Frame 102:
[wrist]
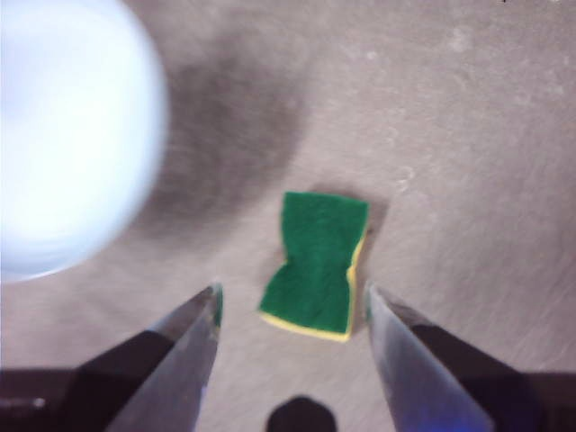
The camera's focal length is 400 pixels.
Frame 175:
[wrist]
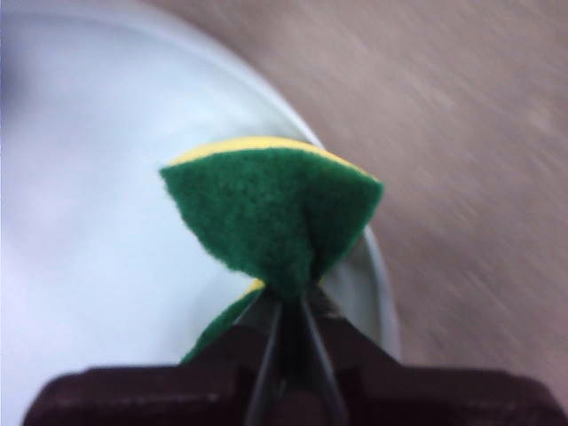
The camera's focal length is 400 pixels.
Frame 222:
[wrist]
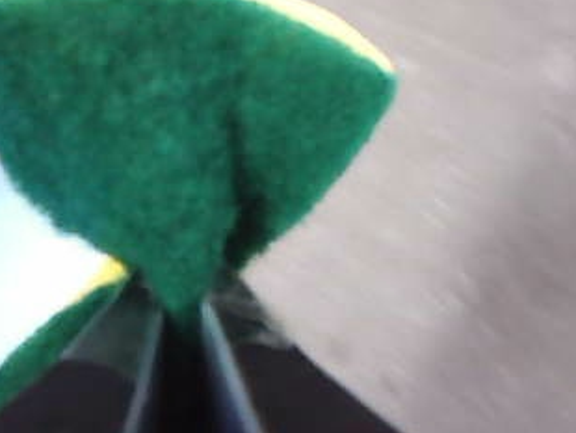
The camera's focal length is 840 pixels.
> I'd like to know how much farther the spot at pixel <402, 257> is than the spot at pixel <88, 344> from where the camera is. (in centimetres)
29.7
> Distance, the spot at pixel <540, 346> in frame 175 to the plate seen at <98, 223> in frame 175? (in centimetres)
28.7
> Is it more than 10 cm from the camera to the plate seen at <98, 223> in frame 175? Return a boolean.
True
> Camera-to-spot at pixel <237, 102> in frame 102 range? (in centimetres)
39.2
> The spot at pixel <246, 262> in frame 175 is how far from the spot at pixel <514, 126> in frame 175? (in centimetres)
26.7
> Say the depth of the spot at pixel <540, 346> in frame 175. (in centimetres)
25.5
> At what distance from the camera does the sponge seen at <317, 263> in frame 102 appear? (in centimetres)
29.3
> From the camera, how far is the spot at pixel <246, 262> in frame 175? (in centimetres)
12.2
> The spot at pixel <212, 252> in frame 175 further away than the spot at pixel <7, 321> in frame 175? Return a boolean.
False
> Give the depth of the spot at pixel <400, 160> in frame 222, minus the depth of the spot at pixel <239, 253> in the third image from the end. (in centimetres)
7.4
